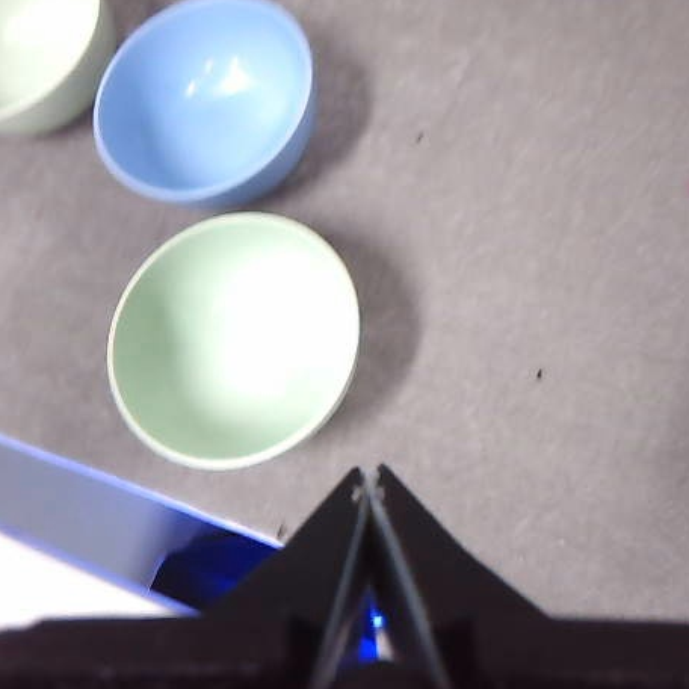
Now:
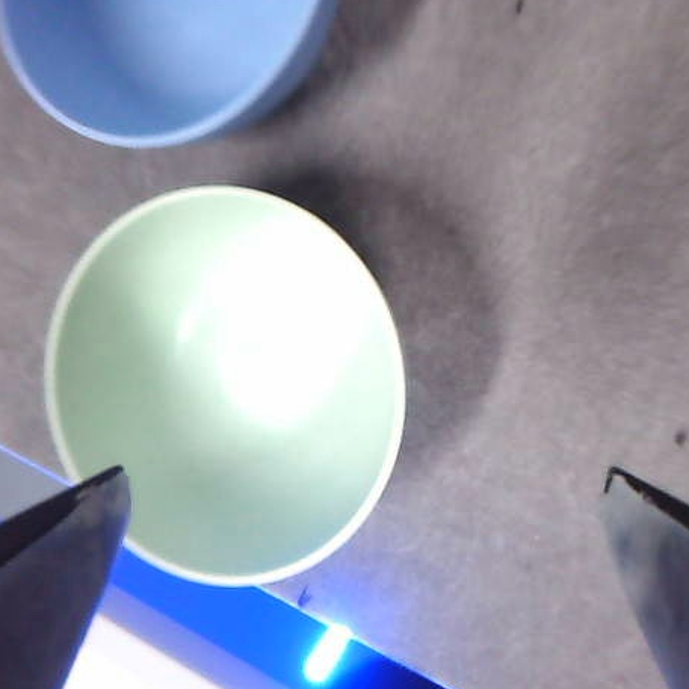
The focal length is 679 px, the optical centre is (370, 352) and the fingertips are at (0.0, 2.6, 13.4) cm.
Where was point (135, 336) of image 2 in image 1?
[165, 336]
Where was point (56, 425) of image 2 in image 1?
[114, 386]
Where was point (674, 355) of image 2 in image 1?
[529, 323]
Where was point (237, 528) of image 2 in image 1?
[218, 445]
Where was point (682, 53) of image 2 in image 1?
[515, 156]
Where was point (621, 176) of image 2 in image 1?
[486, 222]
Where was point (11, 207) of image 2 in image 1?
[69, 274]
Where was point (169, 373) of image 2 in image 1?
[186, 368]
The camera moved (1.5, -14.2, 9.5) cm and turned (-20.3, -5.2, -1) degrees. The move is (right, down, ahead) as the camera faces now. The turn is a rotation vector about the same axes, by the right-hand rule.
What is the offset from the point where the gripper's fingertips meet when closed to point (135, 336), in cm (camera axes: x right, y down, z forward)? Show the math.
In image 1: (165, 336)
Lens distortion: small
With the camera's turn undone = (165, 336) rotated by (20.3, 5.2, 1) degrees = (221, 82)
Disparity in y = 82 - 336 = -254 px
Pixels from centre = 82 - 352 = -270 px
Depth = (focal length * move down - pixels from centre * move ahead) / disparity = (679 * (-14.2) - (-270) * 9.5) / (-254) = (-9641.8 - (-2565)) / (-254) = -7076.8 / (-254) = 27.9 cm
Right of the camera = (x - centre x) * depth / focal length = (135 - 370) * 27.9 / 679 = -9.7 cm
Down from the camera = (y - centre y) * depth / focal length = (336 - 352) * 27.9 / 679 = -0.7 cm
Offset = (right, down, depth) - fingertips = (-9.7, -0.7, 27.9) - (0.0, 2.6, 13.4) = (-9.7, -3.3, 14.5) cm
Between the fingers? no
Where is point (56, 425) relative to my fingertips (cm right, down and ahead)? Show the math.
In image 1: (114, 386)
Lens distortion: small
With the camera's turn undone = (114, 386) rotated by (20.3, 5.2, 1) degrees = (174, 137)
Disparity in y = 137 - 425 = -288 px
Pixels from centre = 137 - 352 = -215 px
Depth = (focal length * move down - pixels from centre * move ahead) / disparity = (679 * (-14.2) - (-215) * 9.5) / (-288) = (-9641.8 - (-2042.5)) / (-288) = -7599.3 / (-288) = 26.4 cm
Right of the camera = (x - centre x) * depth / focal length = (56 - 370) * 26.4 / 679 = -12.2 cm
Down from the camera = (y - centre y) * depth / focal length = (425 - 352) * 26.4 / 679 = 2.8 cm
Offset = (right, down, depth) - fingertips = (-12.2, 2.8, 26.4) - (0.0, 2.6, 13.4) = (-12.2, 0.2, 13.0) cm
Between the fingers? no
